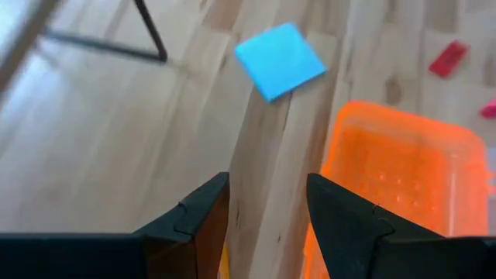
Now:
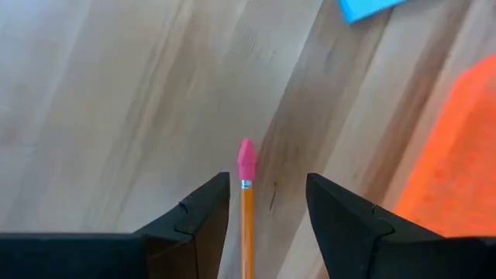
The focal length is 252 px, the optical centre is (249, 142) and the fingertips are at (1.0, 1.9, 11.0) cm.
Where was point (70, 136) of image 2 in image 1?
[101, 185]
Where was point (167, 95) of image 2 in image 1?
[164, 153]
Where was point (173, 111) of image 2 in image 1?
[168, 163]
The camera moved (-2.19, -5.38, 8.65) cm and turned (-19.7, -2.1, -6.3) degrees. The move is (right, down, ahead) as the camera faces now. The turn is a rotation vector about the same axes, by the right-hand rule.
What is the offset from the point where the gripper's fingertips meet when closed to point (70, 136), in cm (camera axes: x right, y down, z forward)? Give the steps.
In image 1: (101, 185)
Lens distortion: small
Without the rotation = (101, 185) rotated by (19.7, 2.1, 6.3) degrees = (113, 82)
Disparity in y = 82 - 136 = -54 px
Pixels from centre = 82 - 142 = -60 px
Depth = (focal length * move down - pixels from centre * move ahead) / disparity = (252 * (-5.38) - (-60) * 8.65) / (-54) = (-1355.76 - (-519)) / (-54) = -836.76 / (-54) = 15.5 cm
Right of the camera = (x - centre x) * depth / focal length = (70 - 249) * 15.5 / 252 = -11.0 cm
Down from the camera = (y - centre y) * depth / focal length = (136 - 142) * 15.5 / 252 = -0.4 cm
From the fingertips = (right, down, depth) - fingertips = (-11.0, -0.4, 15.5) - (1.0, 1.9, 11.0) = (-12.0, -2.3, 4.5) cm
Would the fingertips close on that exact spot? no
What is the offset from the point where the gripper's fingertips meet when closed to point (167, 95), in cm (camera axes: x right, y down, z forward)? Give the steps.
In image 1: (164, 153)
Lens distortion: small
Without the rotation = (164, 153) rotated by (19.7, 2.1, 6.3) degrees = (174, 55)
Disparity in y = 55 - 95 = -40 px
Pixels from centre = 55 - 142 = -87 px
Depth = (focal length * move down - pixels from centre * move ahead) / disparity = (252 * (-5.38) - (-87) * 8.65) / (-40) = (-1355.76 - (-752.55)) / (-40) = -603.21 / (-40) = 15.1 cm
Right of the camera = (x - centre x) * depth / focal length = (167 - 249) * 15.1 / 252 = -4.9 cm
Down from the camera = (y - centre y) * depth / focal length = (95 - 142) * 15.1 / 252 = -2.8 cm
From the fingertips = (right, down, depth) - fingertips = (-4.9, -2.8, 15.1) - (1.0, 1.9, 11.0) = (-5.9, -4.7, 4.1) cm
Would the fingertips close on that exact spot? no
